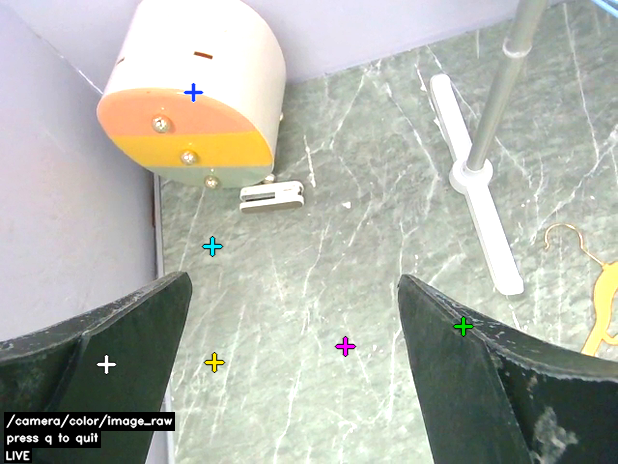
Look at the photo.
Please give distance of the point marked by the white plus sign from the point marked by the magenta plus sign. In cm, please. 47.4cm
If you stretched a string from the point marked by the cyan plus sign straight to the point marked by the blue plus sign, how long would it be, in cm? 27.6cm
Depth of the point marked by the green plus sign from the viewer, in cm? 9.6cm
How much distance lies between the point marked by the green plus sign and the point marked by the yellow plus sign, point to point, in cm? 53.1cm
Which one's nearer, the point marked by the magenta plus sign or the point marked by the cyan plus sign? The point marked by the magenta plus sign
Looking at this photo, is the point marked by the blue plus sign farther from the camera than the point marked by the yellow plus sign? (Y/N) N
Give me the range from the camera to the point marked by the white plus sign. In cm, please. 9.3cm
